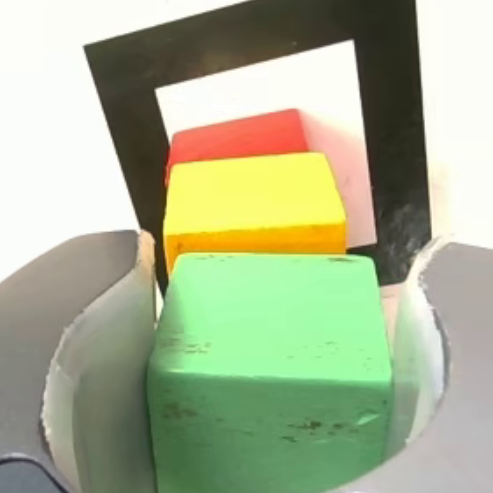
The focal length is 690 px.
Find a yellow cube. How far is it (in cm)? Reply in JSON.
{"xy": [264, 204], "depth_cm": 15.7}
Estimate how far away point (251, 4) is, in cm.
20.0
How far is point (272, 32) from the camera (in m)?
0.203
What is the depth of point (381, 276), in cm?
24.6
